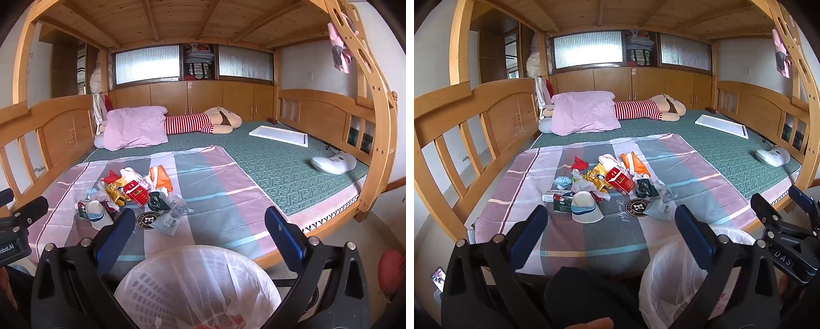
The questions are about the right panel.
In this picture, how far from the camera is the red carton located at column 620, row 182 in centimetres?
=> That's 51.4 centimetres.
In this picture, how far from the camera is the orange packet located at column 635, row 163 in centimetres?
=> That's 61.5 centimetres.
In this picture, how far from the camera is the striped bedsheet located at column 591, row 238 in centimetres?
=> That's 37.6 centimetres.
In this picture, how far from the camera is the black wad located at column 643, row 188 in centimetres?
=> That's 47.6 centimetres.
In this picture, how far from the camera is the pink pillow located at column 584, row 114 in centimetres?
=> That's 107.6 centimetres.
